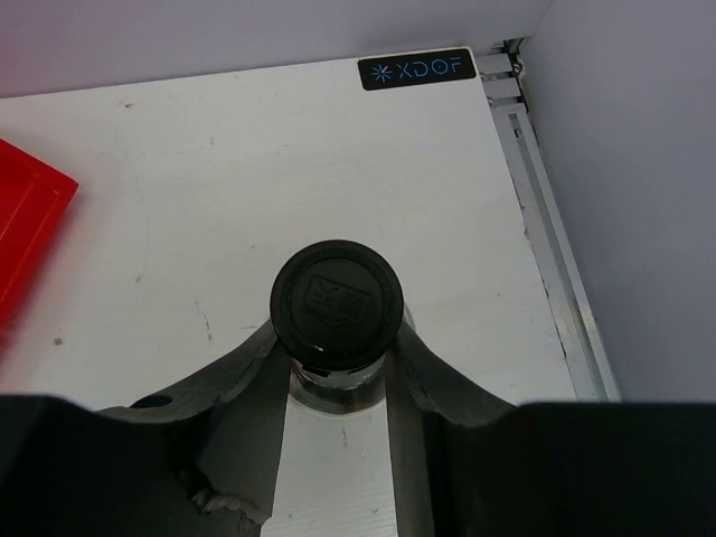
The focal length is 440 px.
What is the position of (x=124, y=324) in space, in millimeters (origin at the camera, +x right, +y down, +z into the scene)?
(-182, 39, 338)

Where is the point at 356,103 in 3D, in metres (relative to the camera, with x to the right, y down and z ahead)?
(-0.002, -0.158, 0.403)

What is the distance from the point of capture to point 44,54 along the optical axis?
348 millimetres

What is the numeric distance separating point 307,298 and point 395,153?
306mm

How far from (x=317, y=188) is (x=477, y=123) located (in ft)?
0.54

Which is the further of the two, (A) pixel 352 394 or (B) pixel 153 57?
(B) pixel 153 57

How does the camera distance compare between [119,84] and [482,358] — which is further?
[119,84]

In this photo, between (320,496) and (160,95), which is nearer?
(320,496)

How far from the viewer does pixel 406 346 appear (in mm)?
111

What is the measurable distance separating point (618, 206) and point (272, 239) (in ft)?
0.95

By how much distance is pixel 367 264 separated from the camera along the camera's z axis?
0.382 ft

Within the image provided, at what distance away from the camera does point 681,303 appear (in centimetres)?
31.6

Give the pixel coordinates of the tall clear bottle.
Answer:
(336, 300)

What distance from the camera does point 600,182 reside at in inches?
14.85

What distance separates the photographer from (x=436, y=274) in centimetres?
36.8

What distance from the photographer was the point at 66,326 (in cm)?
33.4

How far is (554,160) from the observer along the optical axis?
1.411ft

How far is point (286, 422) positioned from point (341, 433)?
4.2cm
